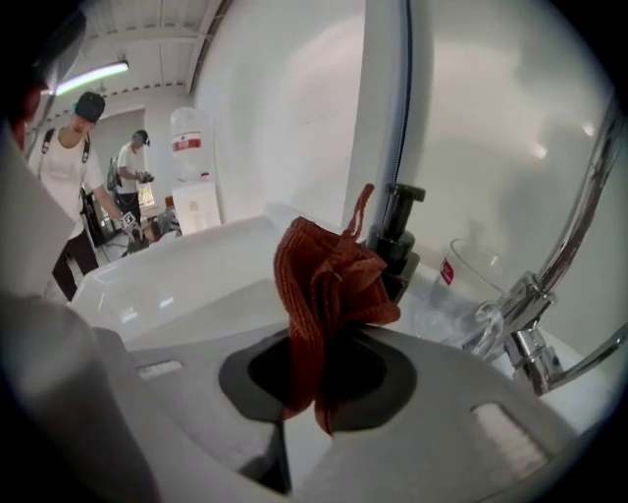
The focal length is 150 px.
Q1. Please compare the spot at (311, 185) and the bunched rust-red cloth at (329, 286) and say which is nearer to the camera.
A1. The bunched rust-red cloth at (329, 286) is closer to the camera.

